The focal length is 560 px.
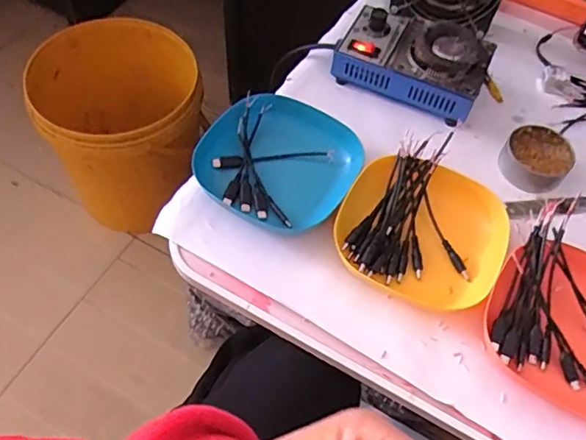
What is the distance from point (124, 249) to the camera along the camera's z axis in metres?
1.066

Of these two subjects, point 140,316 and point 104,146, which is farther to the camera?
point 140,316

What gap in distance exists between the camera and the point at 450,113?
1.872ft

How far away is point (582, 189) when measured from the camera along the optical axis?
21.63 inches

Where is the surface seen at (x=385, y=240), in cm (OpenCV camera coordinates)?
(8.0, 1.8, 48.6)

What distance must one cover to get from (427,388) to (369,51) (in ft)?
1.125

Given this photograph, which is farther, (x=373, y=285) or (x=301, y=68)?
(x=301, y=68)

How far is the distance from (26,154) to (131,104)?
36.0 cm

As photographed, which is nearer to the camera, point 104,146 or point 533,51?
point 533,51

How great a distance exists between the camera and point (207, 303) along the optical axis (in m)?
0.898

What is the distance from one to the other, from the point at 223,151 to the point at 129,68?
68.5 centimetres

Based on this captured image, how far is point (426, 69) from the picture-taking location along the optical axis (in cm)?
57.2

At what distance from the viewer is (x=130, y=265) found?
103.9cm

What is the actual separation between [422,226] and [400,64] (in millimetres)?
178

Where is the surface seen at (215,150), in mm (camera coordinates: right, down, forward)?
(-73, -65, 527)

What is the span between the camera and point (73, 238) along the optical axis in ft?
3.600

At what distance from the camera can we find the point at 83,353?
968 millimetres

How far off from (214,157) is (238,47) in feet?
2.226

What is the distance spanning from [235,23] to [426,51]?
2.043 feet

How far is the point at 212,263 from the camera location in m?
0.482

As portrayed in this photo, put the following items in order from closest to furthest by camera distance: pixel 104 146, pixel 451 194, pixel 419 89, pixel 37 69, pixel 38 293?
1. pixel 451 194
2. pixel 419 89
3. pixel 104 146
4. pixel 37 69
5. pixel 38 293

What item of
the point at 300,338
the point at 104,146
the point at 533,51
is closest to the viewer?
the point at 300,338

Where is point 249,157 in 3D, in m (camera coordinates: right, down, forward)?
(-0.041, -0.059, 0.532)
